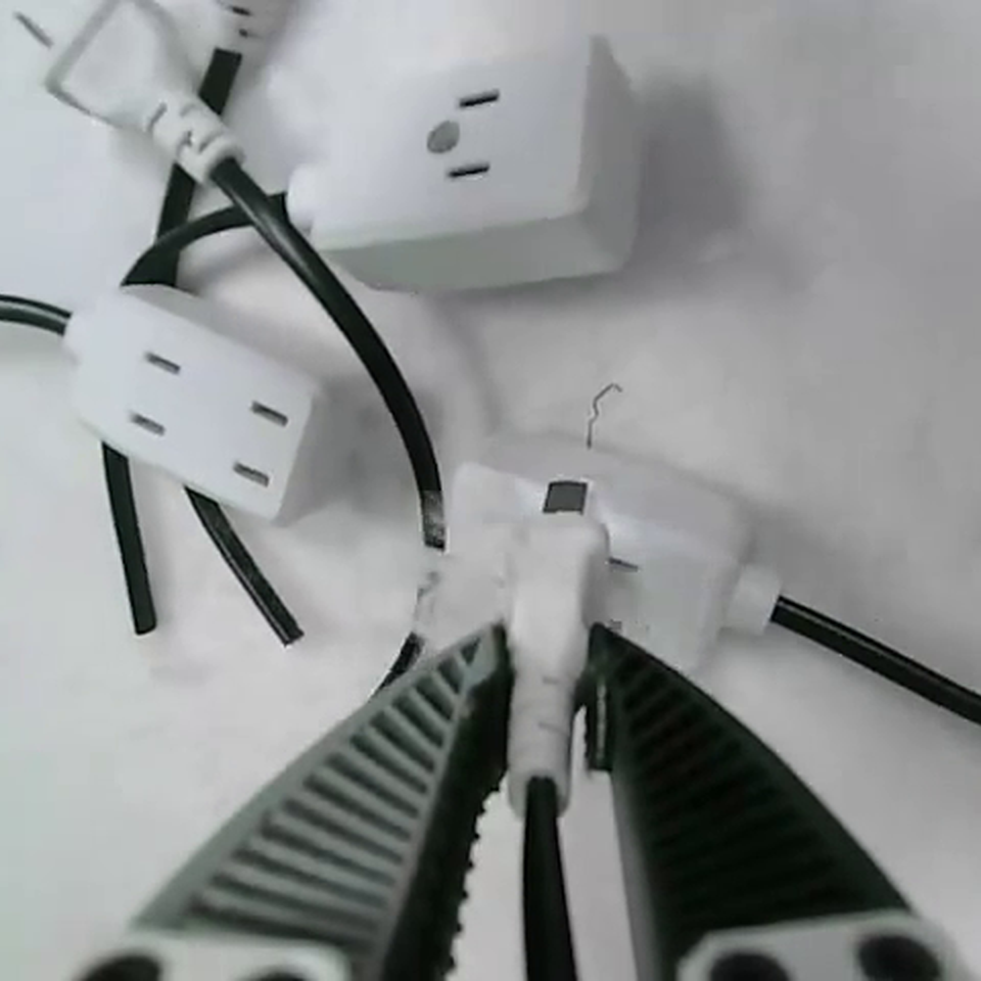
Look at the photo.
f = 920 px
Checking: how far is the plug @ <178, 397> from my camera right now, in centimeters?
Maybe 17.0 cm.

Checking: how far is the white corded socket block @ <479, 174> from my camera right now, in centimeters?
Maybe 13.7 cm.

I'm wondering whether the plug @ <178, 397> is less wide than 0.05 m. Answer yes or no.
yes

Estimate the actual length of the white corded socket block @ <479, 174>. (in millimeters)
Somewhere around 59 mm.

